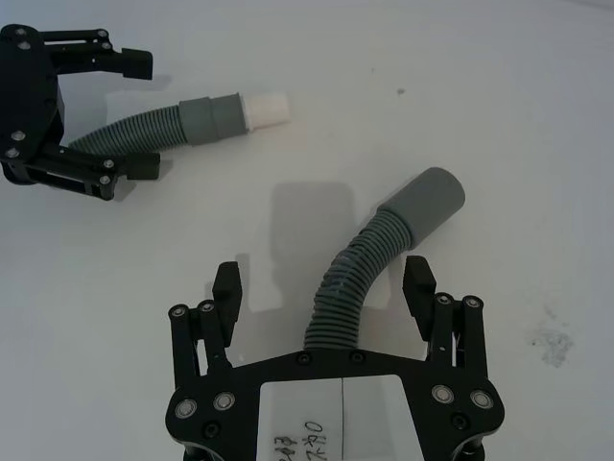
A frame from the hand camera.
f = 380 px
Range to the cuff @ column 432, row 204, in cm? Maybe 18.3 cm.
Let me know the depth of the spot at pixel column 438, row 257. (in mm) Estimated at 196 mm.
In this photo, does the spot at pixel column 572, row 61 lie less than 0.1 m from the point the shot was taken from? nope
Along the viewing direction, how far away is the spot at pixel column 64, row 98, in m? Roughly 0.260 m.
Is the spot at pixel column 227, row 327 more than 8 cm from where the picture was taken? yep
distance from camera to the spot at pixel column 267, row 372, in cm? 11.4 cm from the camera.
